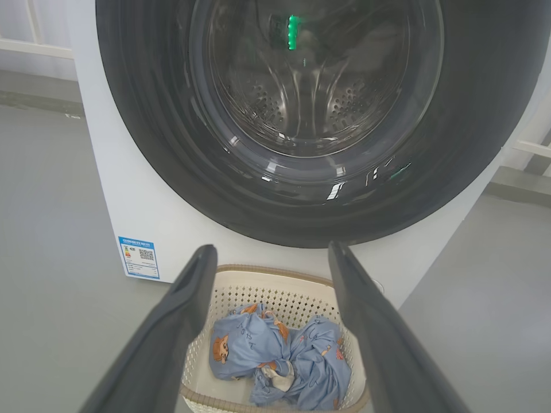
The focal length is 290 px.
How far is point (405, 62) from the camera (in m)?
0.346
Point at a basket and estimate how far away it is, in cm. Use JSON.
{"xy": [297, 294], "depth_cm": 52.5}
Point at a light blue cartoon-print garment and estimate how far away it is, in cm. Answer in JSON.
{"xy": [307, 380], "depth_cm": 43.4}
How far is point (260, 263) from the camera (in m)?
0.524
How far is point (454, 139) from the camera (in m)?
0.339
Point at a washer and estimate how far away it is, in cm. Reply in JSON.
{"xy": [302, 122], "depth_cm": 41.9}
